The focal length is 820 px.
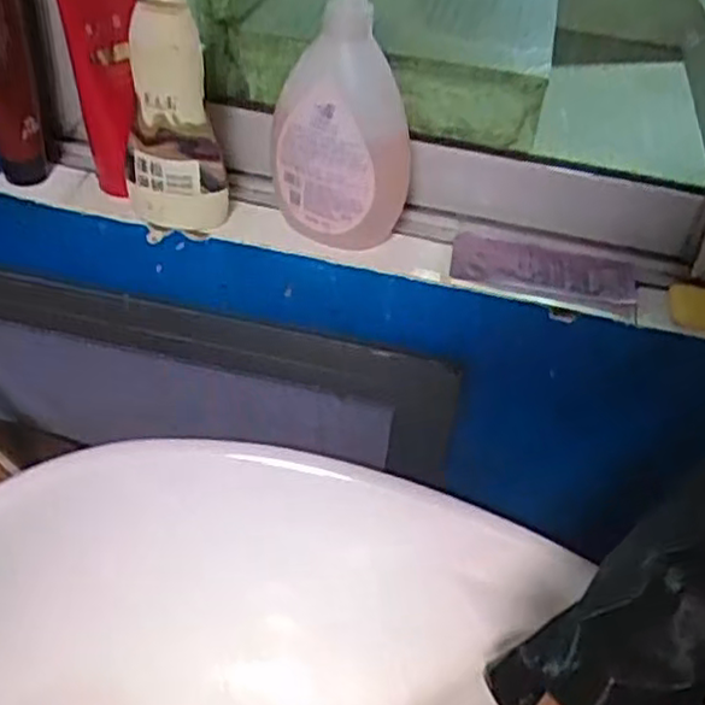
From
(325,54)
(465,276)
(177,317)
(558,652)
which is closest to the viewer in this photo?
(558,652)

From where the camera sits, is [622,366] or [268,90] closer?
[622,366]

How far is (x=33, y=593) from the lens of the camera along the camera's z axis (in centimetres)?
58.1

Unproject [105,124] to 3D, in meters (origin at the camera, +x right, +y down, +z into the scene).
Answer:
(-0.182, -0.168, 0.614)

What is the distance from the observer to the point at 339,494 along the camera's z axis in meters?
0.630

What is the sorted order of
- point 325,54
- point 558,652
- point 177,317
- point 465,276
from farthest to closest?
point 177,317, point 465,276, point 325,54, point 558,652

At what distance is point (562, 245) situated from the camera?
63.8 cm

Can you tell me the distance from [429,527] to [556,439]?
0.130m

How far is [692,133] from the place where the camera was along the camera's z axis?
136.1 centimetres

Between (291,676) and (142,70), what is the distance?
444 millimetres

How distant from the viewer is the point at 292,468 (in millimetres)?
635

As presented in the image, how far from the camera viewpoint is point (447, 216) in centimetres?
65.4

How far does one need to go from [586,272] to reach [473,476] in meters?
0.196

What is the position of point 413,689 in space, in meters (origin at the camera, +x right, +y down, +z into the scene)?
(0.046, 0.253, 0.608)

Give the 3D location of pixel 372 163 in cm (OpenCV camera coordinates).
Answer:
(1.4, -13.1, 57.0)

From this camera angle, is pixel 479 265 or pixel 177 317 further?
pixel 177 317

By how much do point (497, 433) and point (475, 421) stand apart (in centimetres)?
2.1

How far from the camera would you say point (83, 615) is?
0.592 metres

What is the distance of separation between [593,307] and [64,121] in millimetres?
441

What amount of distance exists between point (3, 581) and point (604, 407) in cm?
45.7

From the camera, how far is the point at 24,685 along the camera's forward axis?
1.904 feet

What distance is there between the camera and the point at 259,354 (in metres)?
0.661
